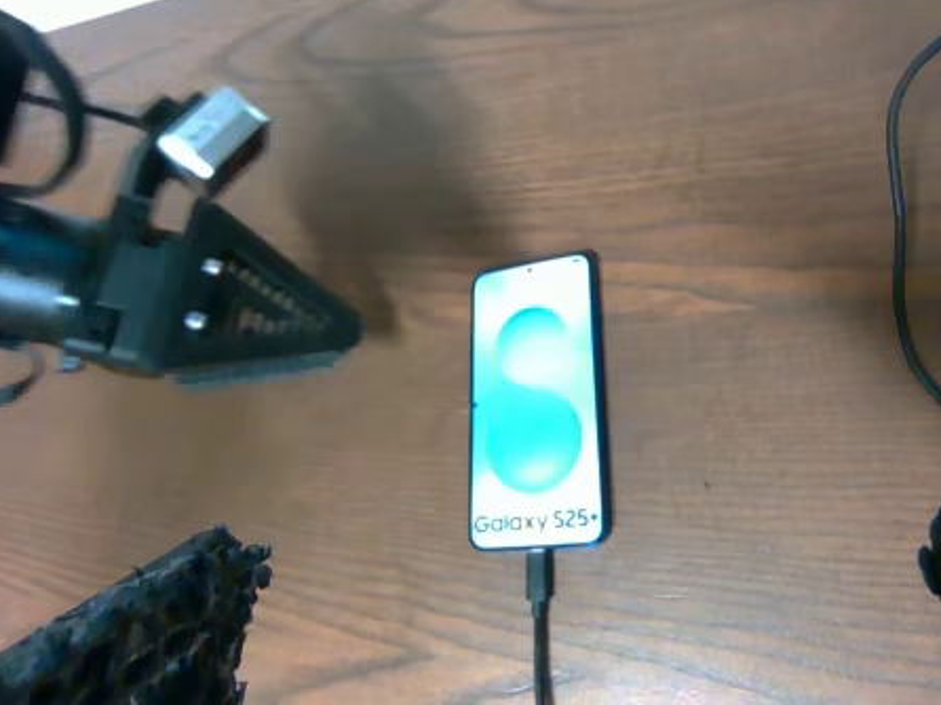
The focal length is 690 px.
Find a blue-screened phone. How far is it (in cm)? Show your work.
Pixel: (539, 399)
Opposite edges: (540, 260), (540, 545)
Size in the image = 545 - 260 = 285 px
Physical size ~ 15.5 cm
Distance from the camera = focal length * physical size / size in the image = 690 * 15.5 / 285 = 37.5 cm
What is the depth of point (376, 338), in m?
0.426
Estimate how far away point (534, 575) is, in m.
0.337
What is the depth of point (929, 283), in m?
0.324
